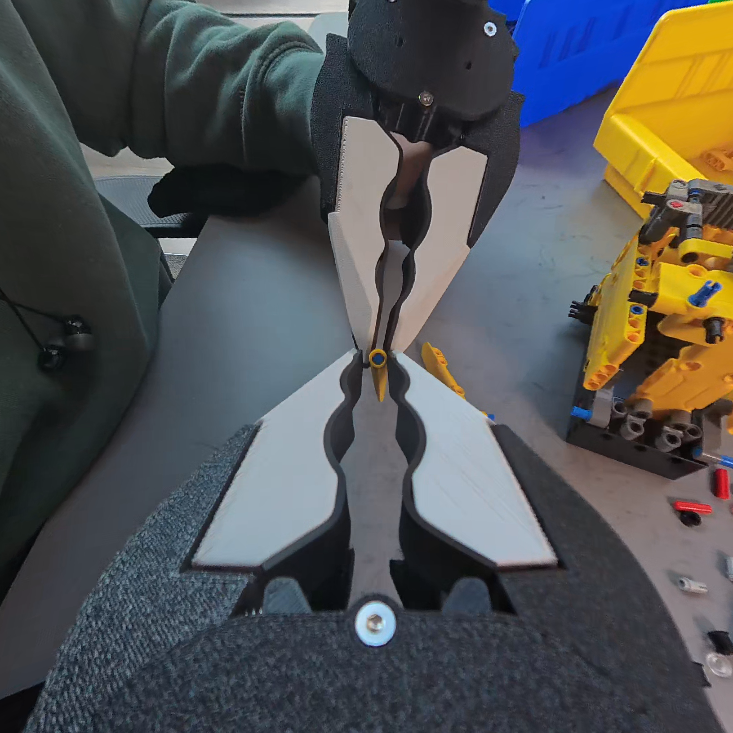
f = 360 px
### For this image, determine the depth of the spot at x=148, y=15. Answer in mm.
284 mm.

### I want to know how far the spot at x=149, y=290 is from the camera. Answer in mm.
266 mm.

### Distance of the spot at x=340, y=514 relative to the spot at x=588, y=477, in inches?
7 in.

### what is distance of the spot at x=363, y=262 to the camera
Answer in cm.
15 cm.

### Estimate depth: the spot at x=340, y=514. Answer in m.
0.07 m.

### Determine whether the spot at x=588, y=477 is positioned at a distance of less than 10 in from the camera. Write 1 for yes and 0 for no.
1

